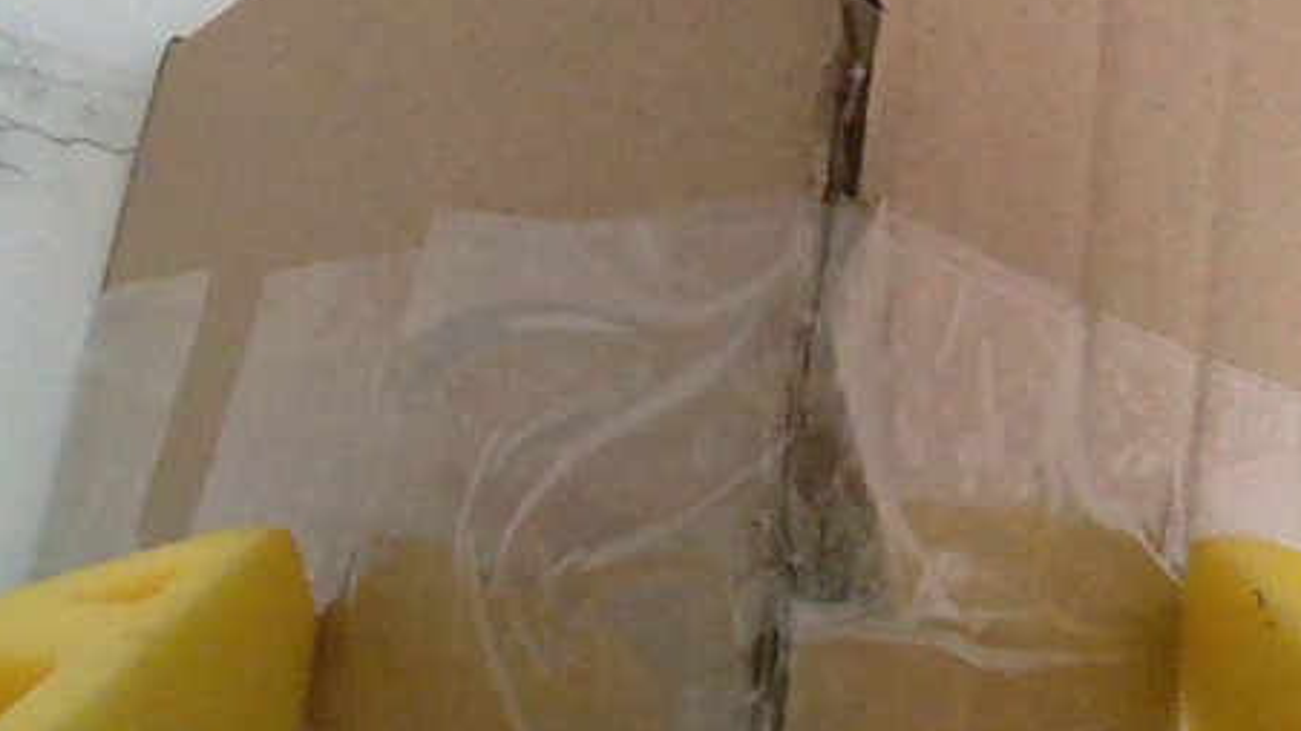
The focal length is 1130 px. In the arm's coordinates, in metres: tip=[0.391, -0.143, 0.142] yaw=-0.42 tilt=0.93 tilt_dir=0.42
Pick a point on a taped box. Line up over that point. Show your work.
Taped box: pixel (833, 197)
Where the gripper would land: (735, 599)
Offset right in the picture ~ -0.014 m (measured parallel to the ground, though from here the point appears right of the landing spot)
Offset up in the picture ~ 0.030 m
Picture right, in the arm's axes = (cos(yaw), sin(yaw)) = (cos(-0.42), sin(-0.42)) = (0.913, -0.408)
Picture up, in the arm's axes = (-sin(yaw), cos(yaw)) = (0.408, 0.913)
Move = offset right * picture right + offset up * picture up = -0.014 * (0.913, -0.408) + 0.030 * (0.408, 0.913) = (-0.001, 0.033) m
Goal = tip + move = (0.391, -0.143) + (-0.001, 0.033) = (0.390, -0.110) m
Length of the move = sqrt((-0.001)**2 + 0.033**2) = 0.033 m
Lined up before moving (within 0.02 m)? 0.033 >= 0.02, so no
